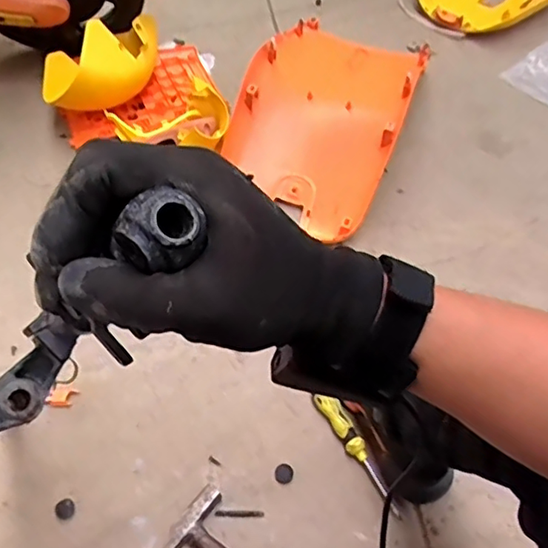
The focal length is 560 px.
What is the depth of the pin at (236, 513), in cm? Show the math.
Edges: (214, 512), (264, 514)
Real size ≈ 6.4 cm
Size in pixels = √((264 - 214)² + (514 - 512)²) = 50 px
Distance from the camera = focal length · real size / size in pixels = 560 · 6.4 / 50 = 71.7 cm
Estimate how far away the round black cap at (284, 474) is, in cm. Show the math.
Edges: (283, 463), (283, 485)
Real size ≈ 2.9 cm
Size in pixels = 485 - 463 = 22 px
Distance from the camera = focal length · real size / size in pixels = 560 · 2.9 / 22 = 73.8 cm
